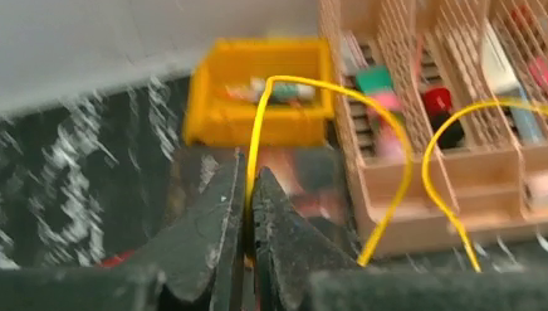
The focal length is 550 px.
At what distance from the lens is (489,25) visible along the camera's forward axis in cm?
68.5

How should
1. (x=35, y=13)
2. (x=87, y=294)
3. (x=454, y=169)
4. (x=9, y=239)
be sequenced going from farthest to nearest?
1. (x=35, y=13)
2. (x=9, y=239)
3. (x=454, y=169)
4. (x=87, y=294)

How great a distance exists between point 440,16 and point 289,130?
0.265 m

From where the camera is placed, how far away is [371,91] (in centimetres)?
65.8

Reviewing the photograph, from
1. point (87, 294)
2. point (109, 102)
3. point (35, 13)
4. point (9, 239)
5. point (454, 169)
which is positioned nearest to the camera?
point (87, 294)

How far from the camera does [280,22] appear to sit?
77.6 centimetres

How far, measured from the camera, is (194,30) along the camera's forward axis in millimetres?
750

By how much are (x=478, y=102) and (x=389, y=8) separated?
156mm

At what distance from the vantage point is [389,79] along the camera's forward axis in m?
0.665

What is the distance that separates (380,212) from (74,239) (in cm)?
33.9

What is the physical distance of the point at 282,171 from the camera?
0.632 m

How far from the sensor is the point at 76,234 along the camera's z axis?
0.617m

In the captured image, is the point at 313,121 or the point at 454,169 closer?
the point at 454,169

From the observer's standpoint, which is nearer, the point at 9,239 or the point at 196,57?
the point at 9,239

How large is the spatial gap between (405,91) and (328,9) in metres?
0.128

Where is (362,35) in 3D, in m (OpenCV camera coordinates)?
(0.121, -0.164, 0.738)

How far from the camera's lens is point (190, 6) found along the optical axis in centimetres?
71.6

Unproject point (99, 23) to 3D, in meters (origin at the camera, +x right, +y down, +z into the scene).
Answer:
(-0.230, -0.174, 0.698)

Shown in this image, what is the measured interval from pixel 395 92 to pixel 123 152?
1.118ft

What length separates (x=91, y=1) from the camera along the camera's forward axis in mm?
668

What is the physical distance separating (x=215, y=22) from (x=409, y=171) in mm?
352

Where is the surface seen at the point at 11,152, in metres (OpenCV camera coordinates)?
(-0.334, -0.004, 0.682)
